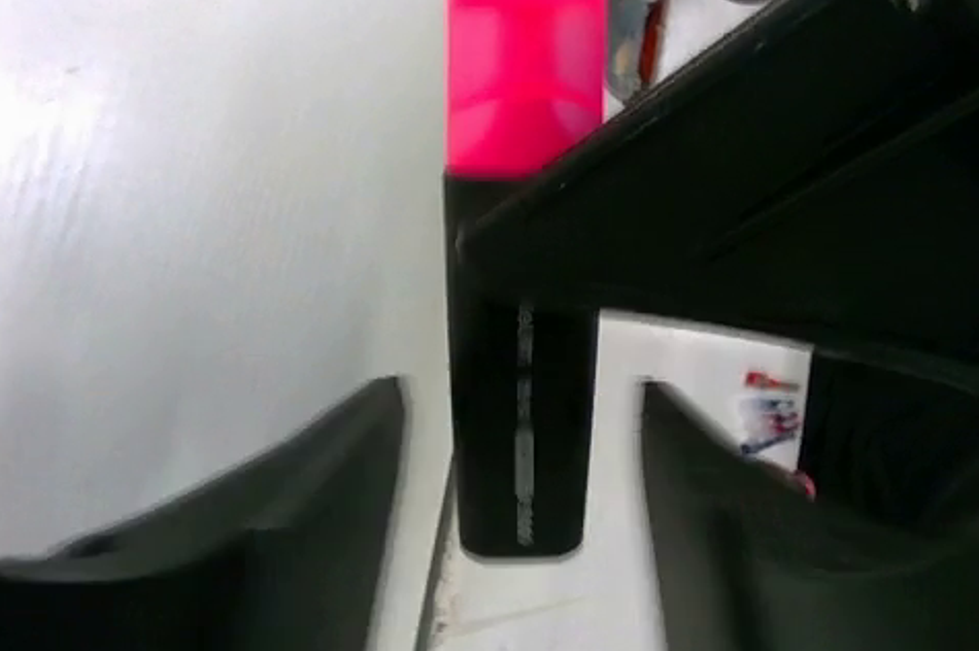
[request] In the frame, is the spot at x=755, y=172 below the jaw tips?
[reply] no
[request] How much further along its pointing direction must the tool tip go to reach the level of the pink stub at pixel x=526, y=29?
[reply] 3.2 centimetres
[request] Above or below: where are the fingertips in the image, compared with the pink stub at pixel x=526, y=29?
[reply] below
